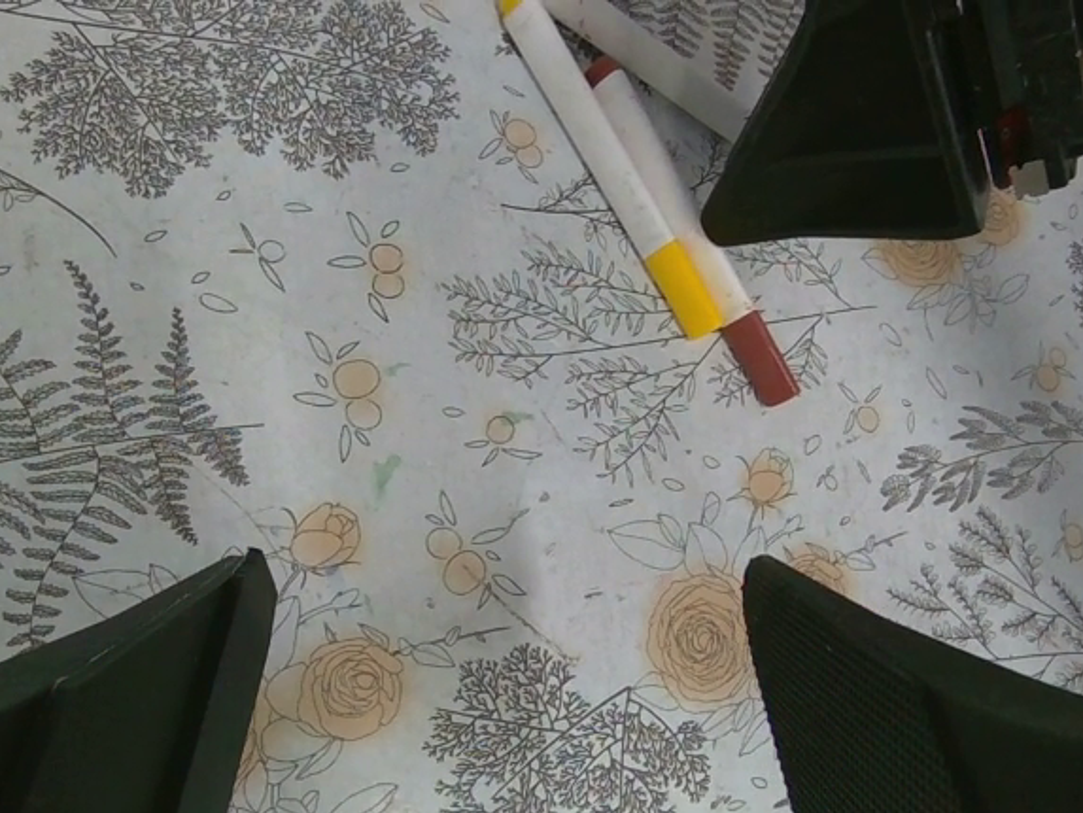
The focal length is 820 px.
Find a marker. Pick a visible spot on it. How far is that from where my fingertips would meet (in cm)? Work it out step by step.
Where the fingertips would meet: at (502, 565), depth ≈ 14.9 cm
Marker: at (747, 335), depth ≈ 26.2 cm
Forward = object depth - fingertip depth = 26.2 - 14.9 = 11.3 cm
Right of the fingertips ≈ 7.7 cm
Down from the fingertips ≈ -6.0 cm
Straight-line distance = √(forward² + right² + down²) = √(11.3² + 7.7² + (-6.0)²) = 14.9 cm
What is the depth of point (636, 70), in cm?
26.4
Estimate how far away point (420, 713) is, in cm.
21.7
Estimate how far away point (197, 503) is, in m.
0.207
